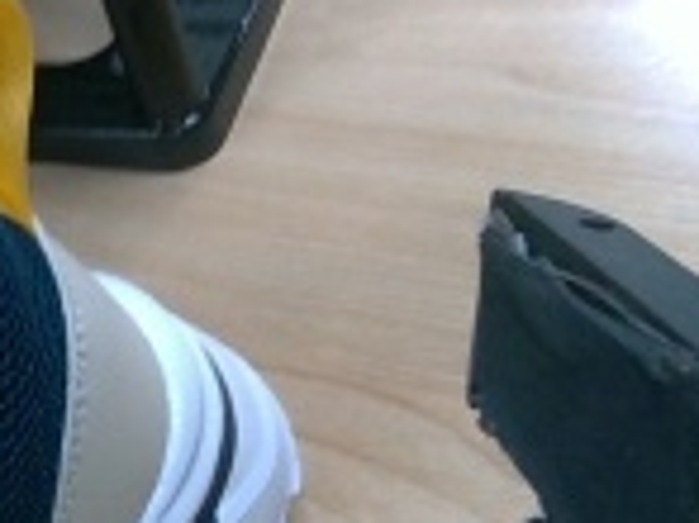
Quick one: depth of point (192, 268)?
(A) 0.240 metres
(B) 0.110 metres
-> (A) 0.240 metres
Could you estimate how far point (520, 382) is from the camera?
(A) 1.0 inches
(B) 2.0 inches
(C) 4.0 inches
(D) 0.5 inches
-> (C) 4.0 inches
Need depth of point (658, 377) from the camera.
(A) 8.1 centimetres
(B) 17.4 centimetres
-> (A) 8.1 centimetres
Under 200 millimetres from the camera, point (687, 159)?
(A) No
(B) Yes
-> (A) No
